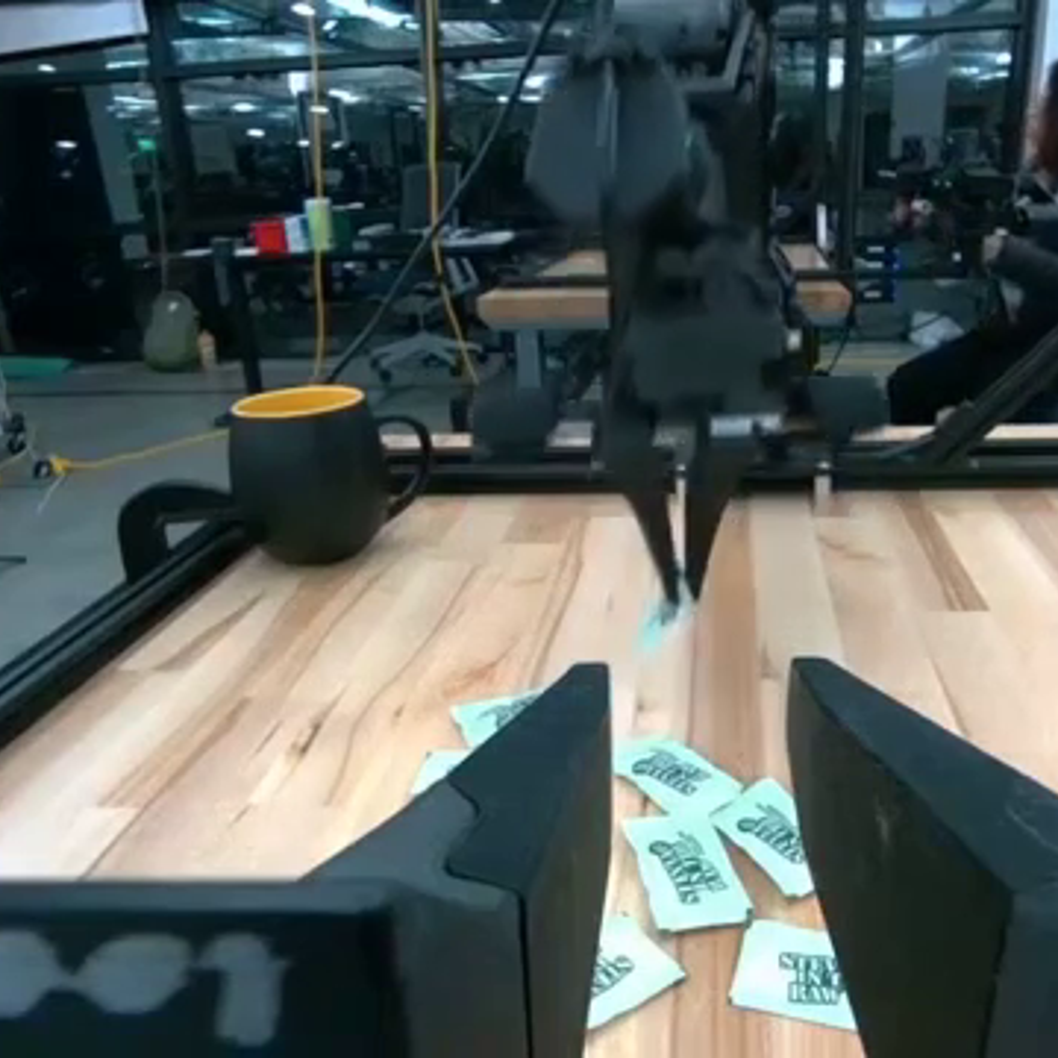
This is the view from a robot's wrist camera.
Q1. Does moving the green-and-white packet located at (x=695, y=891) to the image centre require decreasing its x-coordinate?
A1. Yes

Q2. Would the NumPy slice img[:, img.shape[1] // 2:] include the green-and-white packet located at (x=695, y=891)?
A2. Yes

